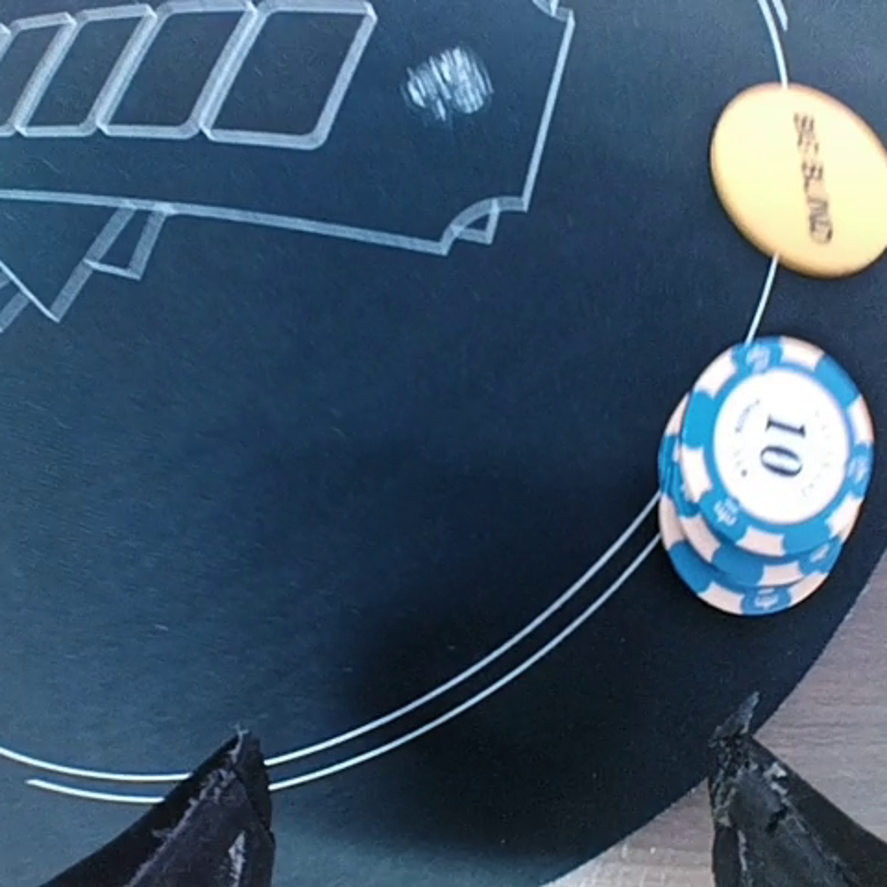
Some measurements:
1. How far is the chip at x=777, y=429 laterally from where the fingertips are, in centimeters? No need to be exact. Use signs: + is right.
+5
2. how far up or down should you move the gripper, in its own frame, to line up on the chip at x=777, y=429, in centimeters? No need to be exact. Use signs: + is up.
+5
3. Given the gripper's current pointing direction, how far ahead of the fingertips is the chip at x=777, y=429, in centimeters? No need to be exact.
3
